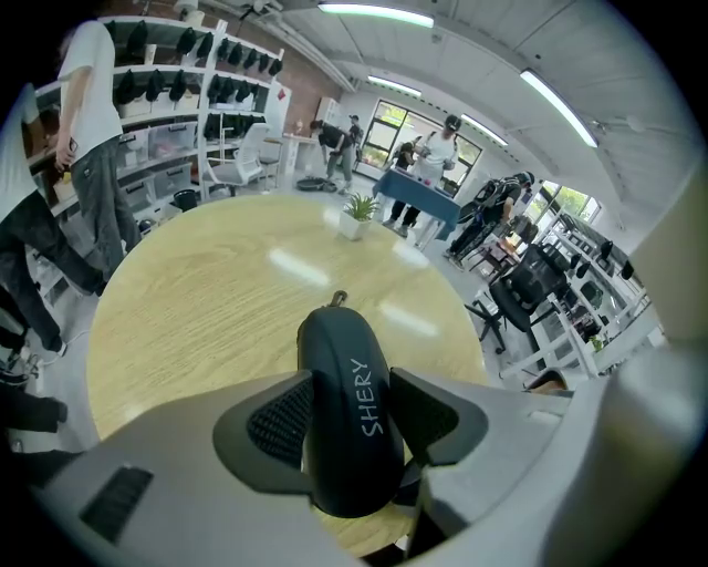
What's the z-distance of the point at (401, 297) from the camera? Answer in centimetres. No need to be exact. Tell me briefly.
The point at (401, 297) sits 27 centimetres from the camera.

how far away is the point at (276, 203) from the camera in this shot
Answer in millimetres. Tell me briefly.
Seen from the camera, the point at (276, 203) lies at a depth of 355 millimetres.

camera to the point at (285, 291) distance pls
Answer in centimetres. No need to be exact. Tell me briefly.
In camera coordinates, the point at (285, 291) has a depth of 20 centimetres.

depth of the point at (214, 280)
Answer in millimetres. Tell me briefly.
Looking through the camera, the point at (214, 280) is about 173 millimetres away.

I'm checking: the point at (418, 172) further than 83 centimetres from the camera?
Yes.

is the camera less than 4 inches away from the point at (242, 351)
No.

